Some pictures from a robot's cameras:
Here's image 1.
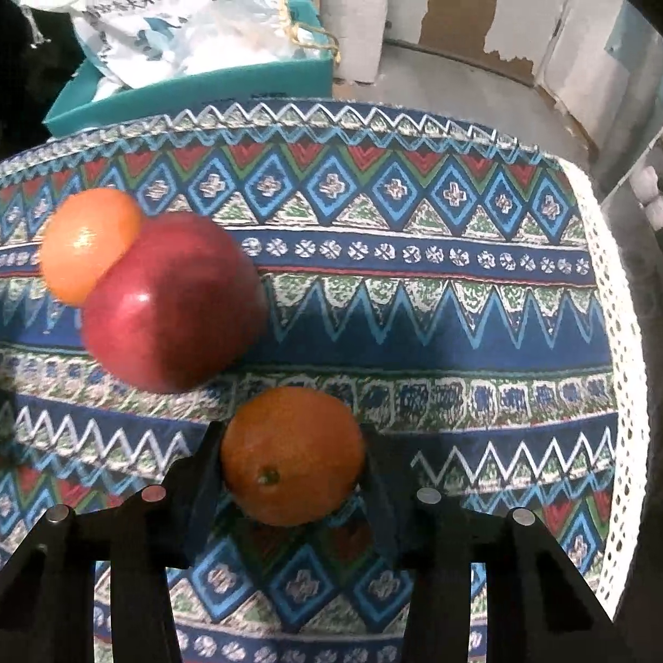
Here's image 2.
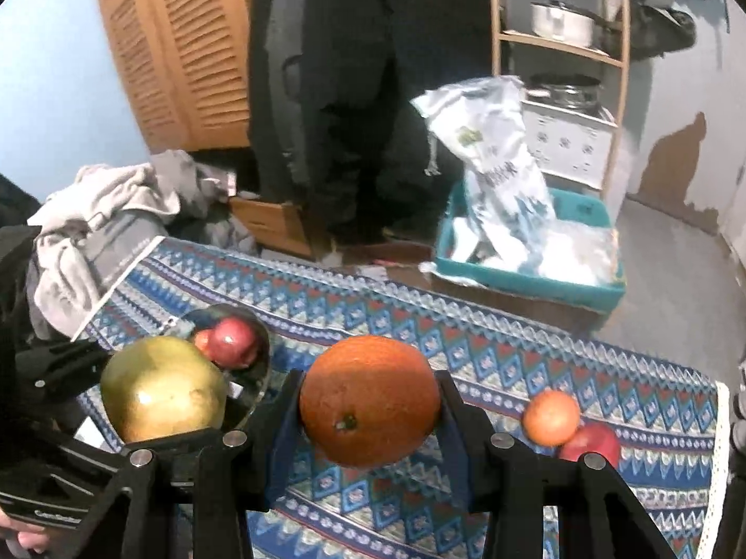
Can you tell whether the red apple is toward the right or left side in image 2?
right
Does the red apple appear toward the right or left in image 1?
left
